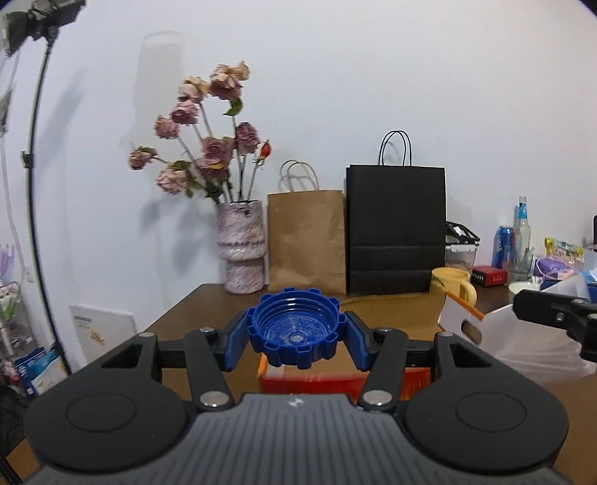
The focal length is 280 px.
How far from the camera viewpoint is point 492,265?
73.7 cm

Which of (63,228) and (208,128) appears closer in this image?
(208,128)

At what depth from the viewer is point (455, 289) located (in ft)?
1.733

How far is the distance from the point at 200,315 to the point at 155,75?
0.802 m

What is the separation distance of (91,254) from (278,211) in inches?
30.84

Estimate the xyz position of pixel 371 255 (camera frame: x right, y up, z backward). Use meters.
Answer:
(0.180, -0.016, -0.666)

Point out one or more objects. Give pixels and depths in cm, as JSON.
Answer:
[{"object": "orange cardboard box", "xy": [403, 313], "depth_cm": 48.4}, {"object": "brown paper bag", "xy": [306, 238], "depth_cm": 71.9}, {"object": "black paper bag", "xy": [396, 231], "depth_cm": 64.9}, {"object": "blue screw lid", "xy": [294, 330], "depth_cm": 14.6}]

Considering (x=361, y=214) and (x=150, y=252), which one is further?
(x=150, y=252)

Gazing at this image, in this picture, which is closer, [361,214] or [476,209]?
[361,214]

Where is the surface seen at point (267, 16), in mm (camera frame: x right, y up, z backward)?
(-98, 747, -658)

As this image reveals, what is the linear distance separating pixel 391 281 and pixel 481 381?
0.639m

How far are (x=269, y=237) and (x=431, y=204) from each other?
43.1 cm

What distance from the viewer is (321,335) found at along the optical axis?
14.2 centimetres

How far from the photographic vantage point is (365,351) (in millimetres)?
102

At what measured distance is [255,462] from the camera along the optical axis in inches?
1.55

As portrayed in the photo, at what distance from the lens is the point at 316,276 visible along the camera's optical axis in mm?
713

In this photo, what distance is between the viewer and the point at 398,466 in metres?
0.037

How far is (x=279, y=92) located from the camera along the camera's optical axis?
0.710 metres
